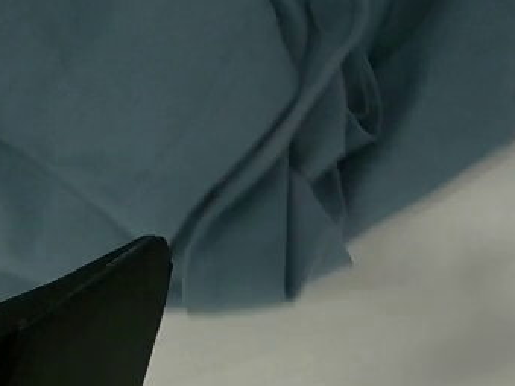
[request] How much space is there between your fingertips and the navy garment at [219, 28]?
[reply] 3.4 inches
